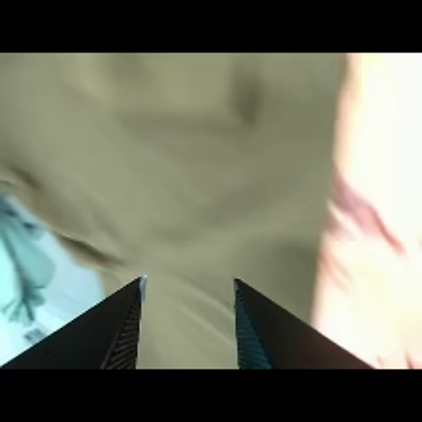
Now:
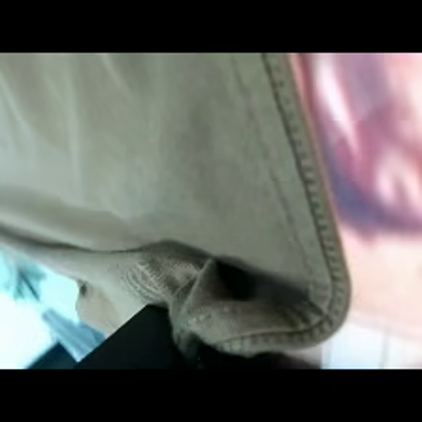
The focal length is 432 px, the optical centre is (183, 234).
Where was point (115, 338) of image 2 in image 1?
on the gripper
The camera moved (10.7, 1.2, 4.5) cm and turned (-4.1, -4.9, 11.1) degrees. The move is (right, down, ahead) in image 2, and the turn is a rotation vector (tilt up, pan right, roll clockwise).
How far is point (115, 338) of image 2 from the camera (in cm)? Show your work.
In image 1: it moves with the camera, so can't triangulate
Estimated depth ≈ 11.9 cm
